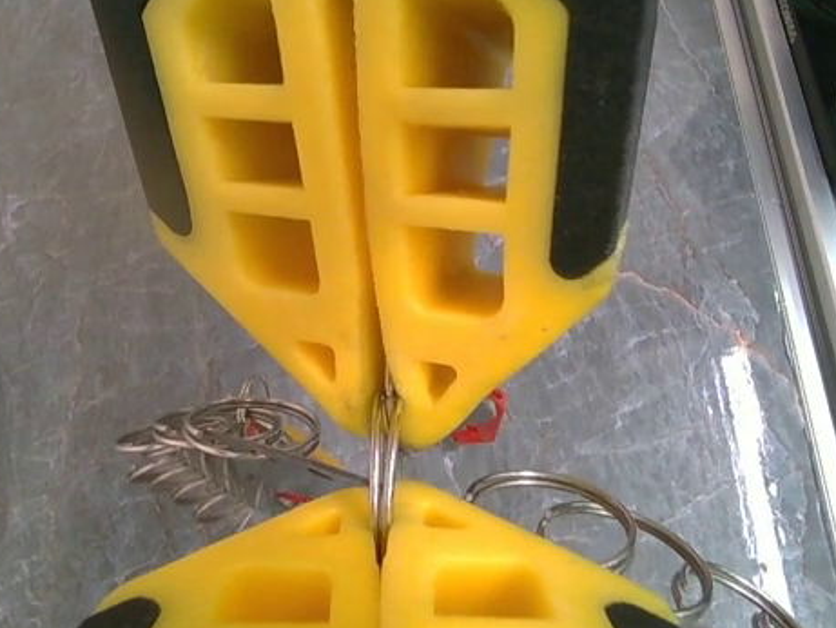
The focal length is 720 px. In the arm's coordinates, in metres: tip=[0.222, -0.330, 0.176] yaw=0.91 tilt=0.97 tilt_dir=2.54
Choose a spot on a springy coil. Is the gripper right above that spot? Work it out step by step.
Springy coil: at (231, 456)
Where the gripper would land: (432, 606)
Offset right in the image: about -0.072 m
Offset up in the image: about 0.052 m
Image right, in the arm's axes = (cos(yaw), sin(yaw)) = (cos(0.91), sin(0.91)) = (0.614, 0.790)
Image up, in the arm's axes = (-sin(yaw), cos(yaw)) = (-0.790, 0.614)
Move = offset right * image right + offset up * image up = -0.072 * (0.614, 0.790) + 0.052 * (-0.790, 0.614) = (-0.085, -0.025) m
New position = tip + move = (0.222, -0.330) + (-0.085, -0.025) = (0.137, -0.355) m
Length of the move = sqrt((-0.085)^2 + (-0.025)^2) = 0.089 m
Lined up (within 0.02 m)? 0.089 >= 0.02, so no
